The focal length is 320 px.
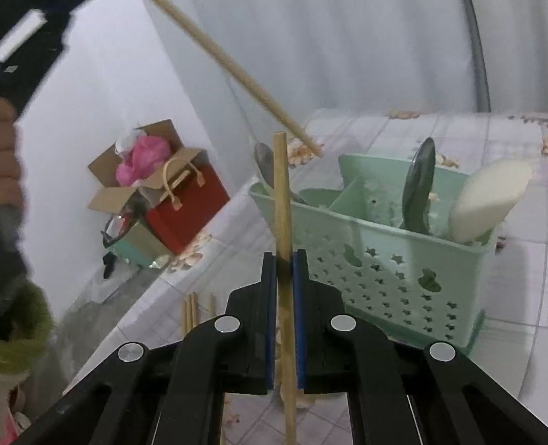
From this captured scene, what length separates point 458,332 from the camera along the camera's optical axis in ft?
0.576

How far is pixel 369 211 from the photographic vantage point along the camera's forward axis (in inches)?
9.26

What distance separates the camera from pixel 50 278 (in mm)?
1255

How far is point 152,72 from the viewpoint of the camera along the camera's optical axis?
1.085m

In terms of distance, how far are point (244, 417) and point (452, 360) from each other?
0.228 m

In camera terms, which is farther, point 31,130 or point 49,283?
point 49,283

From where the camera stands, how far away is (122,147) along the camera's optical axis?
128.7 cm

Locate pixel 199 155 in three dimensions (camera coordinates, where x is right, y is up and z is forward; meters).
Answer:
(-0.302, 0.265, 1.228)

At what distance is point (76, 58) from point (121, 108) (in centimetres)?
36.6

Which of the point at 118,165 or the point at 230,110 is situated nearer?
the point at 230,110

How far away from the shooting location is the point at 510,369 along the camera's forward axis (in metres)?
0.168

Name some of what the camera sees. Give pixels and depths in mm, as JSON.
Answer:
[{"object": "green basket", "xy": [388, 244], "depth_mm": 159}]

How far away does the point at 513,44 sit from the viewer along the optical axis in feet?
1.776

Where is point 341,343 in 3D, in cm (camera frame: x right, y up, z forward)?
(1.7, -3.2, 7.7)

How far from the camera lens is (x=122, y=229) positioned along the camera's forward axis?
1.208 m

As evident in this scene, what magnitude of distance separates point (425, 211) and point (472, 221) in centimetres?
6.0

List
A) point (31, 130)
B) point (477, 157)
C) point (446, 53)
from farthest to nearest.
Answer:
1. point (31, 130)
2. point (446, 53)
3. point (477, 157)

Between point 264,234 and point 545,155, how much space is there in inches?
15.78
